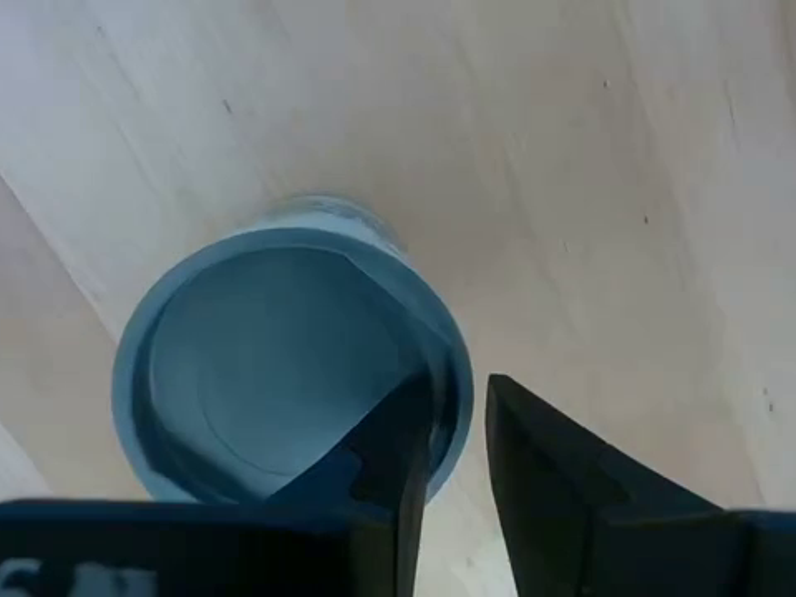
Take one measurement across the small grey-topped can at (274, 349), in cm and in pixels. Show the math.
Actual span ~ 6.5 cm
Endpoints: (118, 354), (463, 343)
Span in the image = sqrt((463 - 118)**2 + (354 - 343)**2) = 345 px
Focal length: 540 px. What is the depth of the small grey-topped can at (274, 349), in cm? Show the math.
Depth = focal length * actual span / span in the image = 540 * 6.5 / 345 = 10.2 cm
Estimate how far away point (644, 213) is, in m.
0.179
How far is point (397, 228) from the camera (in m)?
0.172
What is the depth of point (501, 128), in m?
0.167
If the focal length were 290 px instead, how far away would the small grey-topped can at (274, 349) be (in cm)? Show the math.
Depth = focal length * actual span / span in the image = 290 * 6.5 / 345 = 5.5 cm
